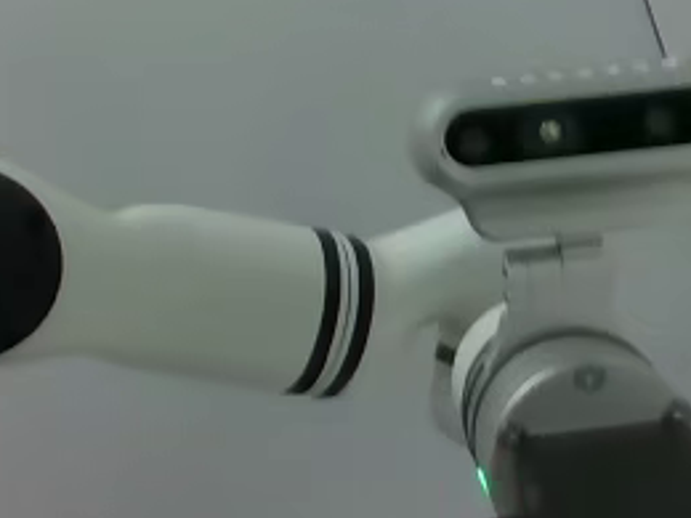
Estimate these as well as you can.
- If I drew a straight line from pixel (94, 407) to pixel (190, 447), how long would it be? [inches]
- 1.9 inches.
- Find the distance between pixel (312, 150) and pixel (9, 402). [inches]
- 7.2 inches.
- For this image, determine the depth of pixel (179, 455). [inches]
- 29.5 inches.
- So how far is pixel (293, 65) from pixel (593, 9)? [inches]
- 5.3 inches.
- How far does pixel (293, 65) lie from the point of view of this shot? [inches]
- 28.1 inches.
